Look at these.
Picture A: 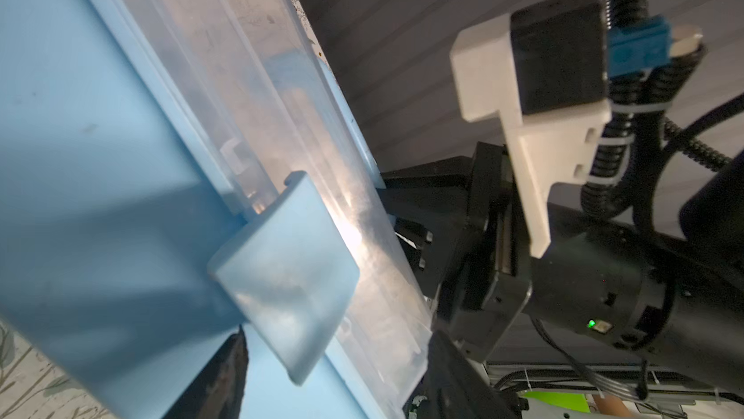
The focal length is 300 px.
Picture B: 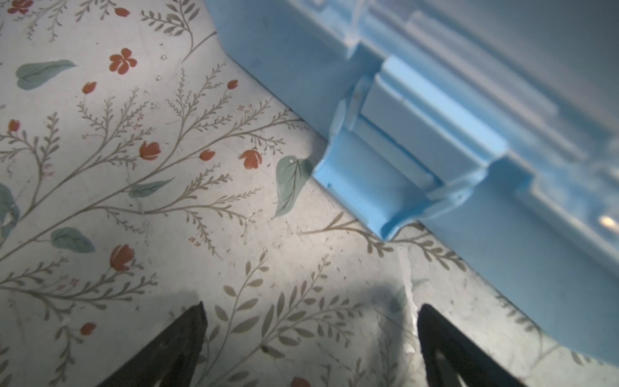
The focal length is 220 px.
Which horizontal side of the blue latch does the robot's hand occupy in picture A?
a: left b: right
a: left
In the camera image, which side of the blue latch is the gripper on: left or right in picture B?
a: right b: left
b: left
